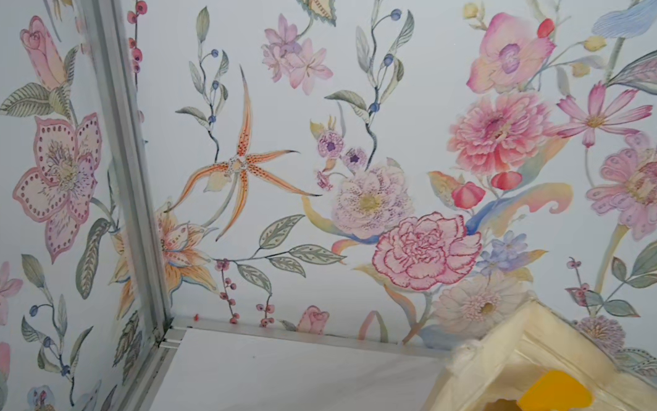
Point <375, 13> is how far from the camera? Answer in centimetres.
51.0

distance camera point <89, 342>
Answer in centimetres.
53.4

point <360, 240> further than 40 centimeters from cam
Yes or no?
Yes.

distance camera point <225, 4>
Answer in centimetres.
50.8

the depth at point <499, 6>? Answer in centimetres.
50.5

